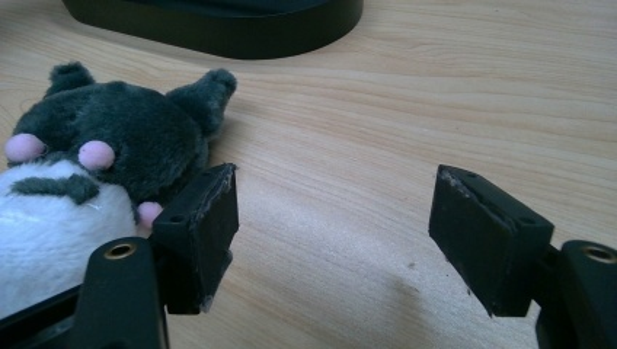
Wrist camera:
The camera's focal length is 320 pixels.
> how far away is the point at (412, 22) from the camera in this shot
Around 23.5 cm.
> Less than 21 cm from the camera: is that where the point at (122, 112) is? Yes or no?
Yes
> Could you tell me how far apart the point at (412, 22) and the point at (243, 111) really are?
About 14.8 cm.
> How far does the point at (402, 231) lie from the point of view of this shot?
Its depth is about 13.1 cm.
> What distance separates the point at (243, 111) from the camera?
Roughly 18.4 cm from the viewpoint.
> Quick one: depth of the point at (592, 157)?
Looks like 14.8 cm.
> What's the range from the camera to the point at (325, 329)?
11.0 cm.
> What depth does the camera see the point at (373, 173) at?
The depth is 15.0 cm.
